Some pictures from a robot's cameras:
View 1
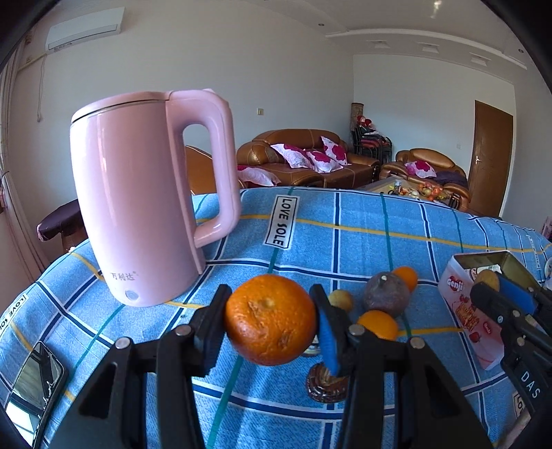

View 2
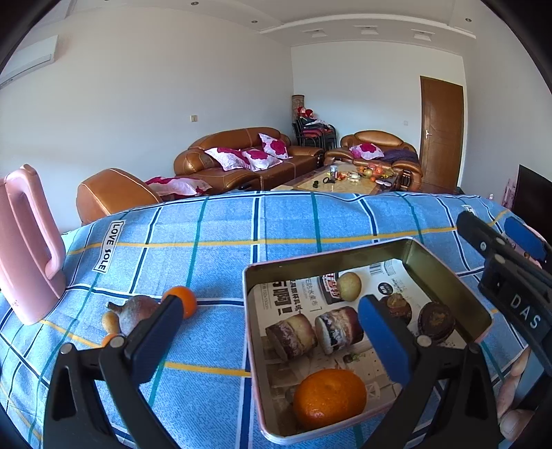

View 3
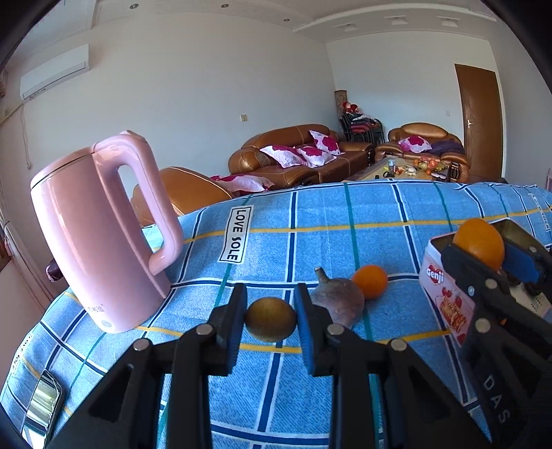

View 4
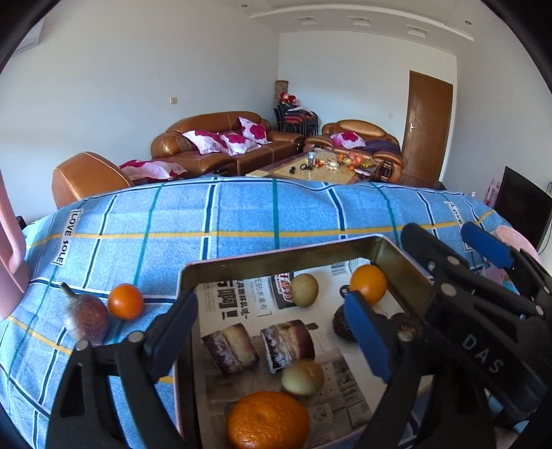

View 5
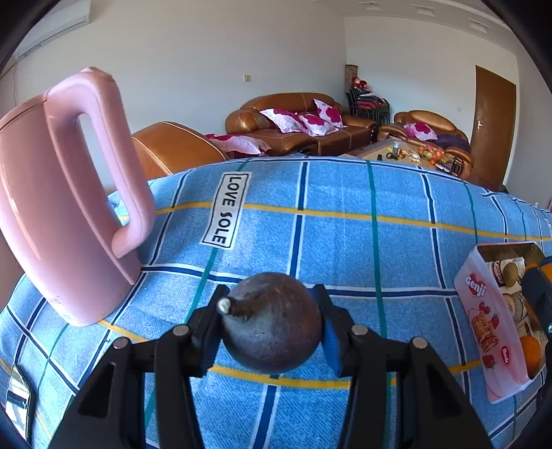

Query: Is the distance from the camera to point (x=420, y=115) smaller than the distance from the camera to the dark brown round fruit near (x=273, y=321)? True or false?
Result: false
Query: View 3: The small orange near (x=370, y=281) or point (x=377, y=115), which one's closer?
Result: the small orange near (x=370, y=281)
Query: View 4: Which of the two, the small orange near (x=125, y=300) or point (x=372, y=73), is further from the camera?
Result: point (x=372, y=73)
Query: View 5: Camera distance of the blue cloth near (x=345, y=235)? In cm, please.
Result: ~19.2 cm
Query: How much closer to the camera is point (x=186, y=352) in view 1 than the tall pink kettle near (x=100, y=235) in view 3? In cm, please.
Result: 9.7 cm
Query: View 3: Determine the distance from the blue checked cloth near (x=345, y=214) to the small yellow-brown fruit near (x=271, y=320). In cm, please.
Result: ~20.8 cm
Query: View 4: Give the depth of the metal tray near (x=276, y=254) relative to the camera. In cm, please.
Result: ~17.9 cm
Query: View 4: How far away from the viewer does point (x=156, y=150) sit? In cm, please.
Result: ~190.2 cm
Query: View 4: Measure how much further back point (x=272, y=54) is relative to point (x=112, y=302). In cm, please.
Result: ~285.4 cm
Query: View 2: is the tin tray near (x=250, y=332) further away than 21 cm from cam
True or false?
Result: false
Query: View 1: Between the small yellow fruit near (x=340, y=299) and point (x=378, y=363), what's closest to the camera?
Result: point (x=378, y=363)
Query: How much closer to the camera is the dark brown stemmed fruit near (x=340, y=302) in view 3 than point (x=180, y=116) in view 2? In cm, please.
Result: 188.2 cm
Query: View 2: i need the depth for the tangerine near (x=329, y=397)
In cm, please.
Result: ~8.9 cm
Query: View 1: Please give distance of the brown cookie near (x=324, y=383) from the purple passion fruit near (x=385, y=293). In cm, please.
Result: ~9.7 cm
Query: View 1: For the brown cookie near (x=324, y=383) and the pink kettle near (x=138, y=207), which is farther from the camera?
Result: the pink kettle
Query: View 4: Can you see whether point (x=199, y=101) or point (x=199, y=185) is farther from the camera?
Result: point (x=199, y=101)
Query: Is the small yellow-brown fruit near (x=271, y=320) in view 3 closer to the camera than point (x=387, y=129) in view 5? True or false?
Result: true
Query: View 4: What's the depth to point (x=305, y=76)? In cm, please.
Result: ~320.1 cm
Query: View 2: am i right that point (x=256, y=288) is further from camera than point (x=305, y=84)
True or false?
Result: false
